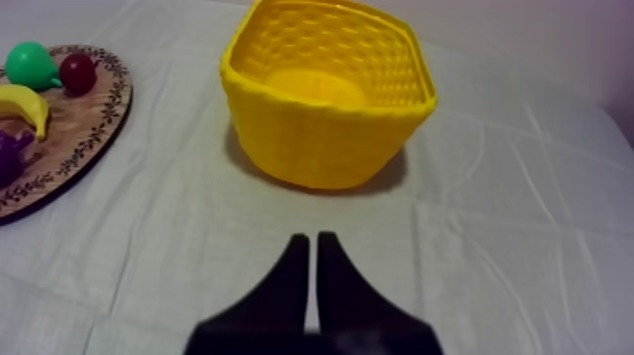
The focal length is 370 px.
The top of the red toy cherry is 41 millimeters above the tabletop.
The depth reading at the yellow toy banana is 300 millimeters.
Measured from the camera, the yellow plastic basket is 430 millimeters away.
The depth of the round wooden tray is 321 millimeters.
